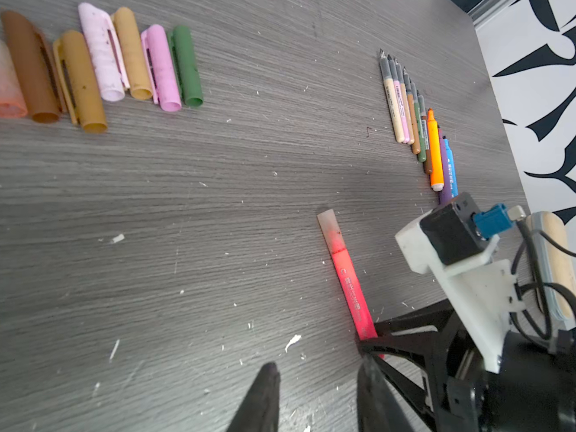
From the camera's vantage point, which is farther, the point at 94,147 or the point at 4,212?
the point at 94,147

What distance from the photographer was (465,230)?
0.155m

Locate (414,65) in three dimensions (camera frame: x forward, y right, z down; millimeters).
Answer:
(433, 198, -219)

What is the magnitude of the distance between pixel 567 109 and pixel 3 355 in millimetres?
850

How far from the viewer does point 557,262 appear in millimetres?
451

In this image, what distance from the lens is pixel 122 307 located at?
177 millimetres

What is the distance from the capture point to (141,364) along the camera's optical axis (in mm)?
174

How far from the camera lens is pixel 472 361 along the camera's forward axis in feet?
0.519

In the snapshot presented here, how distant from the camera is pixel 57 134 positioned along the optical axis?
0.182 metres

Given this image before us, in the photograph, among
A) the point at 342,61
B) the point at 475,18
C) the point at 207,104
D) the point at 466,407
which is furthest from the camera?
the point at 475,18

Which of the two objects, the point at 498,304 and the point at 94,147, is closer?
the point at 498,304

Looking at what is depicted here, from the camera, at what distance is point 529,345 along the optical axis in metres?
0.160

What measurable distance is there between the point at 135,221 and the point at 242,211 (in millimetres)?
70

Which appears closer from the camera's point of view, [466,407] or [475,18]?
[466,407]

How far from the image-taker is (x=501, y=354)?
0.524 ft

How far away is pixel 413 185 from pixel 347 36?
19.4cm

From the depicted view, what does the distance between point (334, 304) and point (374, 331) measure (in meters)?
0.042

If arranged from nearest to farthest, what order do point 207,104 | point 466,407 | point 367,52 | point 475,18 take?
point 466,407 → point 207,104 → point 367,52 → point 475,18

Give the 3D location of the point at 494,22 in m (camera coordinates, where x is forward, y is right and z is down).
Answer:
(0.650, 0.501, -0.437)

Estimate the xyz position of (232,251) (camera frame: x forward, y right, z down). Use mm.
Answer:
(216, -39, 24)

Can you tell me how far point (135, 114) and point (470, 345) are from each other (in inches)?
10.28

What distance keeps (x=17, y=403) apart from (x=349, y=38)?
412 millimetres

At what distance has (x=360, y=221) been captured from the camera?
29.0 cm
